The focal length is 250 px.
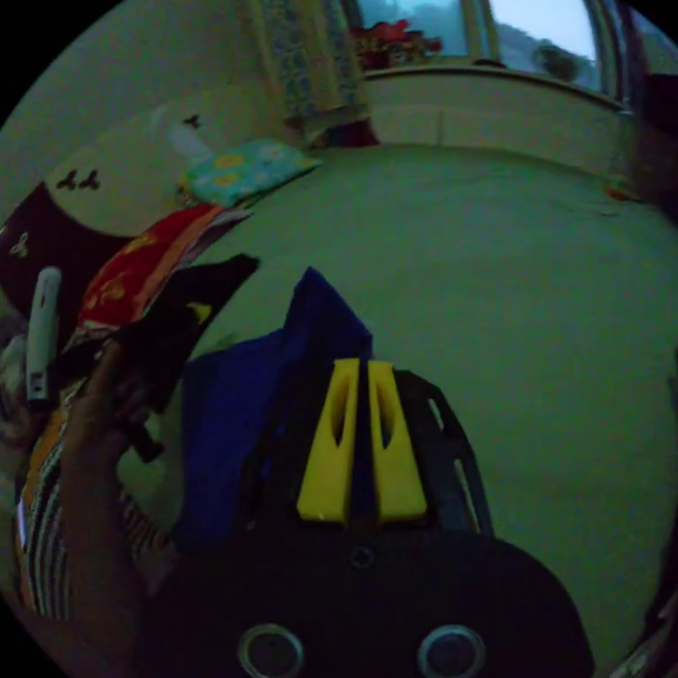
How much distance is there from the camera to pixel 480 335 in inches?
17.34

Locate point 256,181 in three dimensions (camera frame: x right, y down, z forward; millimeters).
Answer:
(-626, -1160, 1627)

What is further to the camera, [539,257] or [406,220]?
[406,220]

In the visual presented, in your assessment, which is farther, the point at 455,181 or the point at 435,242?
the point at 455,181

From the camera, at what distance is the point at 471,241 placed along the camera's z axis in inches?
26.80

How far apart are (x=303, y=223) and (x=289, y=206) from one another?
367 millimetres

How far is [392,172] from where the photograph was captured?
1.40m

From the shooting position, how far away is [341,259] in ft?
2.49

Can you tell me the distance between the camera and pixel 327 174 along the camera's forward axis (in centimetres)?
168.6

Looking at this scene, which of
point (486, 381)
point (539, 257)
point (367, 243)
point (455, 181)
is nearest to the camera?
point (486, 381)

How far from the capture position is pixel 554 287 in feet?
1.59

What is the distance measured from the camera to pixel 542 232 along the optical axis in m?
0.66

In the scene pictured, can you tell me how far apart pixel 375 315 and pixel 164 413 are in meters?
0.64

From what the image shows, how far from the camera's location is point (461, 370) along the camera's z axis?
0.40 metres

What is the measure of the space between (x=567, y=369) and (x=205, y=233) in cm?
169.8

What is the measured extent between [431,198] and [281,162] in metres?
1.47

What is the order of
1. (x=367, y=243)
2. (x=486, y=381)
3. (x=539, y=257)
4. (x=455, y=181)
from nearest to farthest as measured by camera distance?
(x=486, y=381), (x=539, y=257), (x=367, y=243), (x=455, y=181)

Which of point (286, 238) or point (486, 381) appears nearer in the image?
point (486, 381)

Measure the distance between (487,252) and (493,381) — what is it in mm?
450

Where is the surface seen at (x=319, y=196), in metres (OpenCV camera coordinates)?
(-0.121, -0.799, 1.304)

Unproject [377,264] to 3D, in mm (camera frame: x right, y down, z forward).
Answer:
(106, -214, 694)

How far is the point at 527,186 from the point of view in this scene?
97.7 cm

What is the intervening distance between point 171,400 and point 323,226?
832 millimetres
